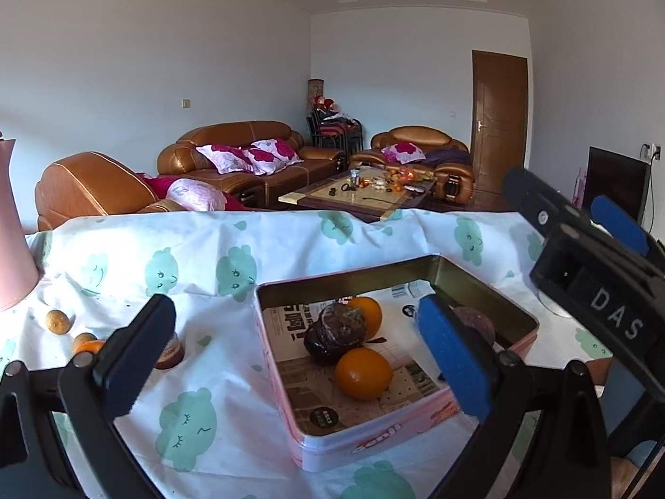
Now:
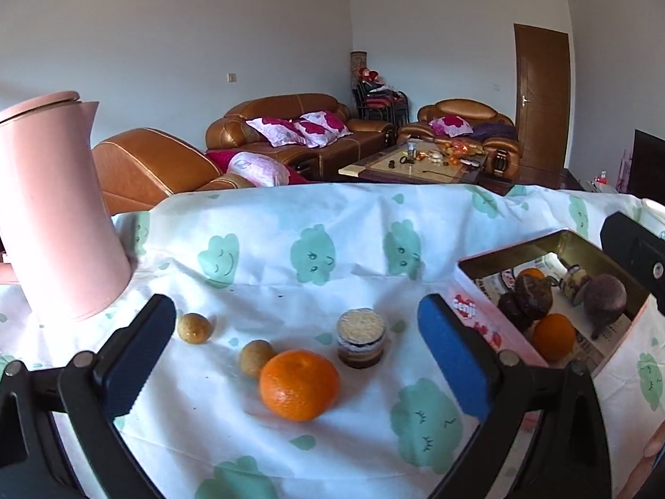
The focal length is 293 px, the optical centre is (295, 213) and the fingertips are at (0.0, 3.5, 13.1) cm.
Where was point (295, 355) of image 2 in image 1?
[89, 345]
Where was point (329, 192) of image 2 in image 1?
[184, 219]
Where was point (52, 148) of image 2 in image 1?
out of view
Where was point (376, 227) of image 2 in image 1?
[212, 252]
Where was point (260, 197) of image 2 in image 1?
[130, 222]
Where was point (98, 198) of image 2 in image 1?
[15, 218]
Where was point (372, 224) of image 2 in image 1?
[210, 249]
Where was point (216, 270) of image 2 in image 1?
[90, 282]
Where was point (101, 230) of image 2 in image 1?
[14, 244]
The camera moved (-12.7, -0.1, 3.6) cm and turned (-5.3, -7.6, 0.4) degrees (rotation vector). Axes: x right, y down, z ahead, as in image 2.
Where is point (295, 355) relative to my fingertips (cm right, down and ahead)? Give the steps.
Same point in image 1: (89, 345)
Lens distortion: too large to triangulate
Depth ≈ 15.8 cm
Right of the camera ≈ 0.0 cm
Down from the camera ≈ 8.4 cm
Offset = (right, down, depth) - fingertips = (0.0, 8.4, 15.8) - (0.0, 3.5, 13.1) = (0.0, 4.9, 2.7) cm
Would the fingertips close on that exact spot? no
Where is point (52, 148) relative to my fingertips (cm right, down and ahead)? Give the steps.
Same point in image 1: out of view, so can't triangulate
Depth ≈ 18.2 cm
Right of the camera ≈ -20.9 cm
Down from the camera ≈ -5.6 cm
Offset = (right, down, depth) - fingertips = (-20.9, -5.6, 18.2) - (0.0, 3.5, 13.1) = (-20.9, -9.1, 5.1) cm
Would the fingertips close on that exact spot? no
